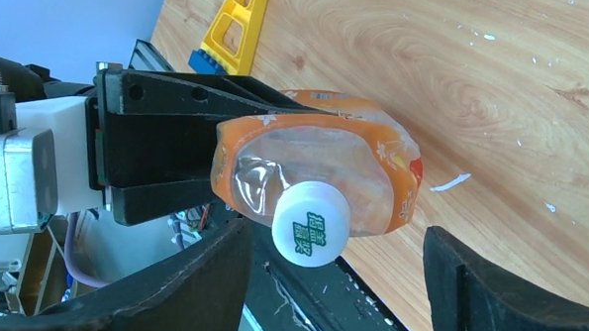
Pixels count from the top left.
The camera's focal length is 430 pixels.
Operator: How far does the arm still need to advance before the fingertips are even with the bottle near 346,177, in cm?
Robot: approx. 4.0 centimetres
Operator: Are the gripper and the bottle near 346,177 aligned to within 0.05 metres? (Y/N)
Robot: Y
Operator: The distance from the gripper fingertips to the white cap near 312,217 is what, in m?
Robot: approx. 0.012 metres
